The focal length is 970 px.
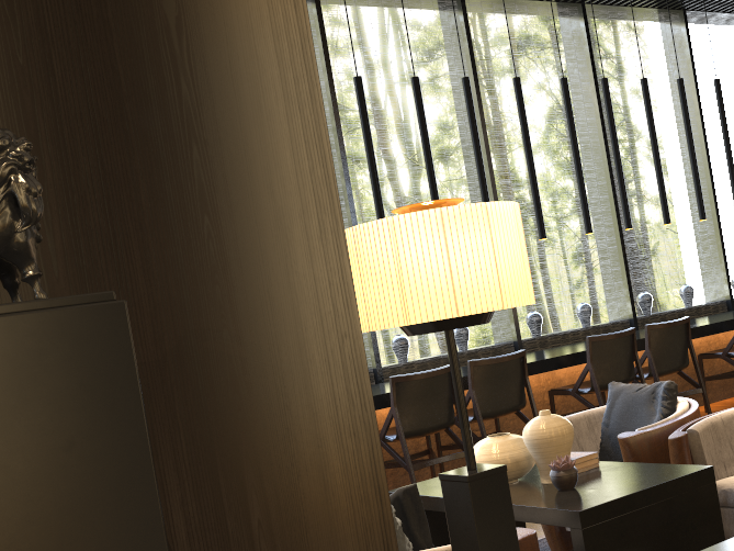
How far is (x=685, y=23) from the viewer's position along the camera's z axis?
34.0ft

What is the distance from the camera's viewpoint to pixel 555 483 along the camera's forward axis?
2.95m

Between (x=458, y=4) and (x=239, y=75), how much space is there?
756 cm

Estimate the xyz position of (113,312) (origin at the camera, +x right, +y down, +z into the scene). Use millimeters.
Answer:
(-314, 47, 1233)

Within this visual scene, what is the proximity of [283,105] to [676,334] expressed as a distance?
5.73m

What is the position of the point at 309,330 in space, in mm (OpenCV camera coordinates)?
(-98, 97, 1690)

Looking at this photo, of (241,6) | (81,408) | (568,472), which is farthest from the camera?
(568,472)

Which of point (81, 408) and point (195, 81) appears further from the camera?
point (195, 81)

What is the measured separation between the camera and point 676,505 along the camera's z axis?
9.27ft

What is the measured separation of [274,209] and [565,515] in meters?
1.46

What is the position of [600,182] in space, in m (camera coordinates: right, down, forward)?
(2.31, -0.92, 9.52)

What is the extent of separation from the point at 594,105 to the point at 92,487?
9.00m

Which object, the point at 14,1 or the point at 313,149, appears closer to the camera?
the point at 14,1

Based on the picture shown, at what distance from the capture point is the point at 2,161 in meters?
1.21

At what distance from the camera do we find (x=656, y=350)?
6819mm

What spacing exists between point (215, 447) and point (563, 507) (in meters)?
1.45

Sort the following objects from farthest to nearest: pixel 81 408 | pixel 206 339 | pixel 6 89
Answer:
pixel 206 339 → pixel 6 89 → pixel 81 408

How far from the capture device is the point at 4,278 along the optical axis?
1331 mm

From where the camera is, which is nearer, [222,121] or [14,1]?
[14,1]

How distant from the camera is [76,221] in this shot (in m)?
1.52

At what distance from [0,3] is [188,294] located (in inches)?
20.0

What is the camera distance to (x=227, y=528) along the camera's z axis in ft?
5.15

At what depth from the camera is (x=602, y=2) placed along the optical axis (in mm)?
9727
